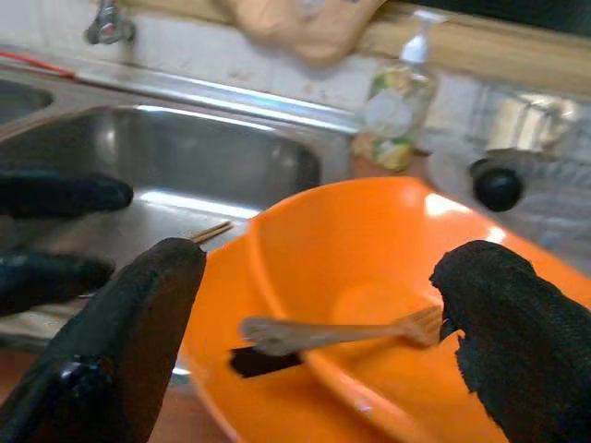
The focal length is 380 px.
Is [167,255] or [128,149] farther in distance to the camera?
[128,149]

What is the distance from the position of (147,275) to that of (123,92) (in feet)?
1.978

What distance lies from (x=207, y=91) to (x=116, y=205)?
18.17 inches

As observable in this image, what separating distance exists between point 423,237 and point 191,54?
1.632 ft

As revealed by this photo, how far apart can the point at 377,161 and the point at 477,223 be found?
0.247 m

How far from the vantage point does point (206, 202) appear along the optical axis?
1.931 feet

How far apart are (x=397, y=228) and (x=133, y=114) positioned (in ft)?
1.439

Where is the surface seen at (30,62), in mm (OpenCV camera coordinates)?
(-422, -250, 592)

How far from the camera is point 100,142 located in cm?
52.6

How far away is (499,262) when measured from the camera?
85 mm

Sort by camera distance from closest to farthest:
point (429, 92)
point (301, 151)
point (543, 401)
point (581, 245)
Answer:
point (543, 401)
point (581, 245)
point (429, 92)
point (301, 151)

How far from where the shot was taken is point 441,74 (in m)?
0.549

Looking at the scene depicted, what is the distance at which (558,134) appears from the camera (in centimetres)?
43.3

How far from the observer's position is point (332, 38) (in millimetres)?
534

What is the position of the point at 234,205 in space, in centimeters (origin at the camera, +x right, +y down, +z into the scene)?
(-9.6, -2.0, 58.6)

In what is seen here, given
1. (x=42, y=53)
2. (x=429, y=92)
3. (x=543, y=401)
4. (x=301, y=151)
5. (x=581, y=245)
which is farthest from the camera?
(x=42, y=53)

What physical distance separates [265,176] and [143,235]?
0.638 feet

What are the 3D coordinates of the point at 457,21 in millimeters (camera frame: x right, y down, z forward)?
(247, -299, 560)

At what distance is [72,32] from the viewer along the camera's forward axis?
1.970 feet

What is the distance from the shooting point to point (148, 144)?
55.5 cm

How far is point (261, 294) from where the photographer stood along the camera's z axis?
0.541 feet

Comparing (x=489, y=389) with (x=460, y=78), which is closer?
(x=489, y=389)

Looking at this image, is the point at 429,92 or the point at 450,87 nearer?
the point at 429,92
